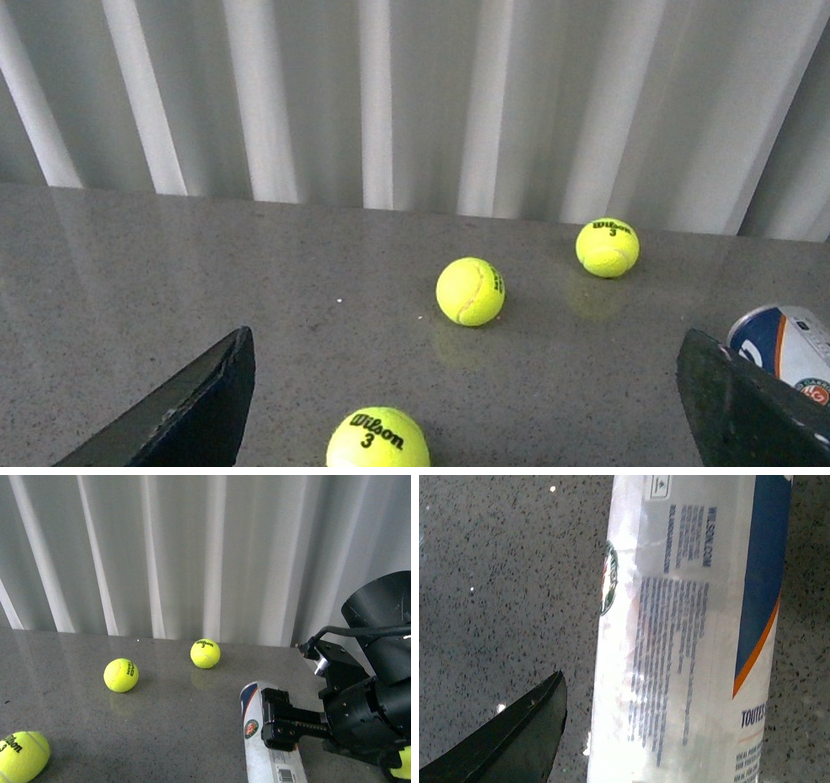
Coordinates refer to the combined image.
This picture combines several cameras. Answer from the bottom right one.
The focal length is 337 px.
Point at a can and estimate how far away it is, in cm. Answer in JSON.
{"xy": [689, 613], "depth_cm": 11.2}
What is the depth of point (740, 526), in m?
0.111
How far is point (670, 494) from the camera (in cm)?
11.2
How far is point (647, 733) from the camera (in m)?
0.117
